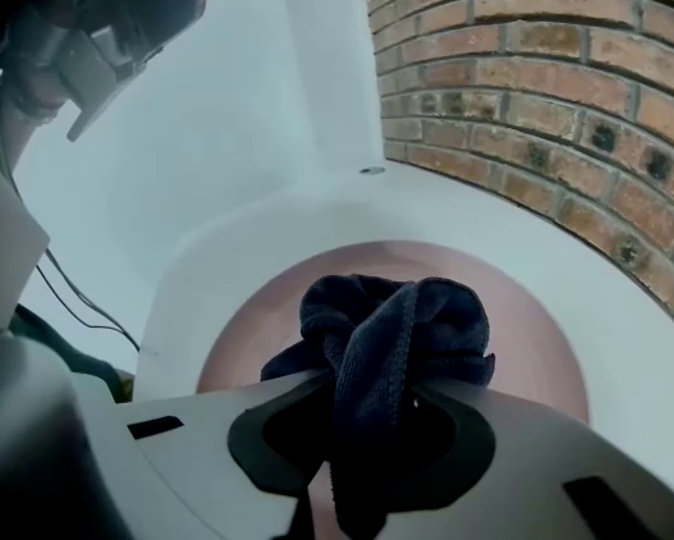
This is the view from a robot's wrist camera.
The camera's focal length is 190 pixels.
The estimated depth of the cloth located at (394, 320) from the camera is 81 millimeters.
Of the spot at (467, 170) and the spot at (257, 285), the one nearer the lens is the spot at (257, 285).
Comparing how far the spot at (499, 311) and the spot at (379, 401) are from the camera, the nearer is the spot at (379, 401).
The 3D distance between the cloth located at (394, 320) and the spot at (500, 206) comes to 315 millimeters.
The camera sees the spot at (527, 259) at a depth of 161 millimeters.
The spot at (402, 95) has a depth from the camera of 340 millimeters.
